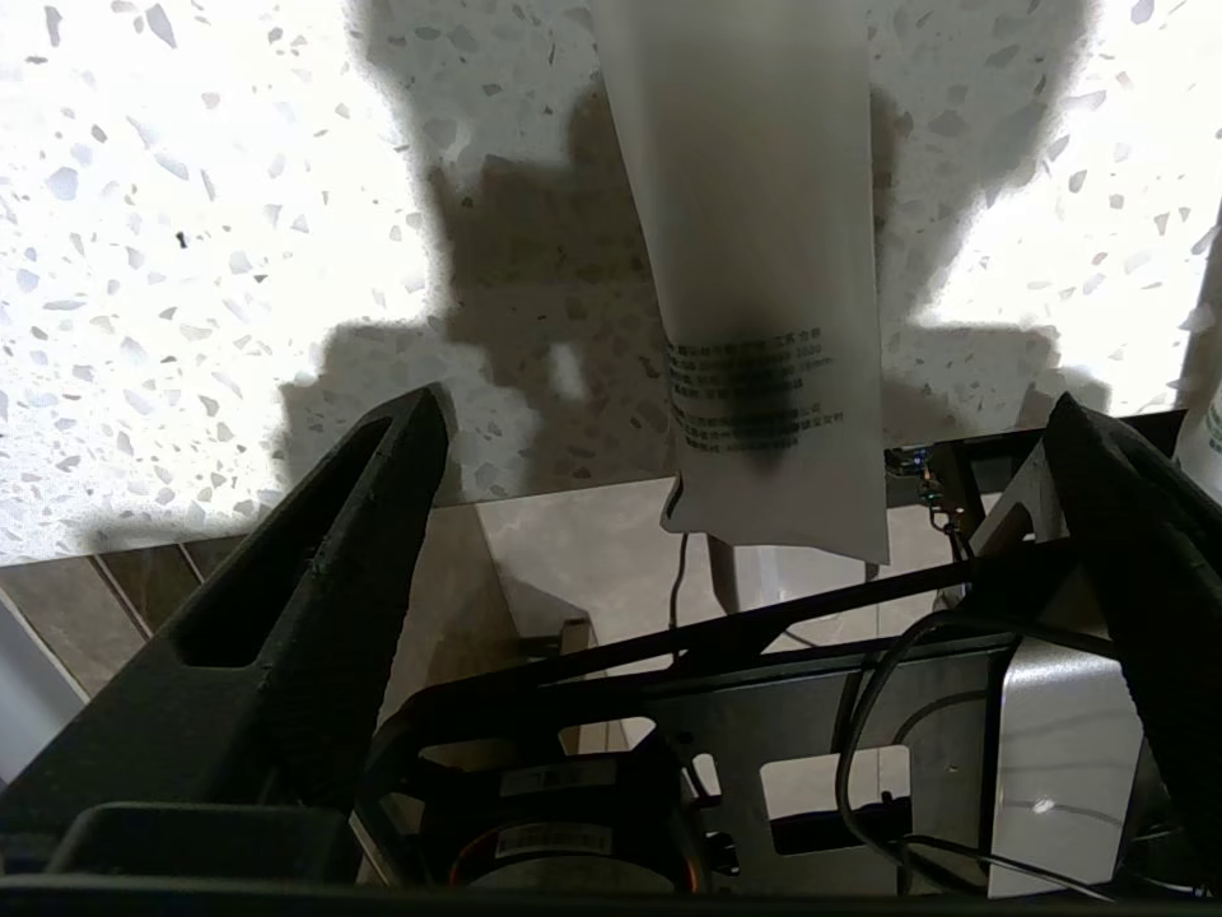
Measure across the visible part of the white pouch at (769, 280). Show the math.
Real size ≈ 2.9 cm
Endpoints: (656, 286), (874, 276)
Size in the image = √((874 − 656)² + (286 − 276)²) = 218 px
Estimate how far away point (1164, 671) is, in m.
0.092
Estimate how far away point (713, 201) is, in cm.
10.2
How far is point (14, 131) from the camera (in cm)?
10.7
